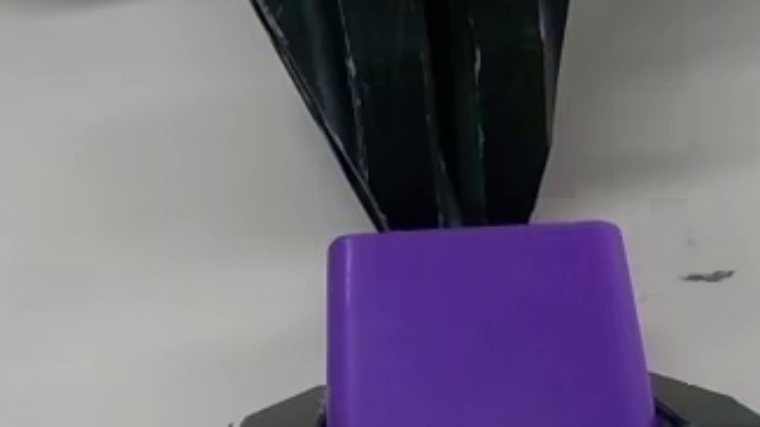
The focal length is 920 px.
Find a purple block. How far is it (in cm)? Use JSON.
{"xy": [490, 383], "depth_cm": 8.0}
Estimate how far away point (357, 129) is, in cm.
8.5
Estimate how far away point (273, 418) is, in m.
0.083
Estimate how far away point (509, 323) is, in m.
0.083
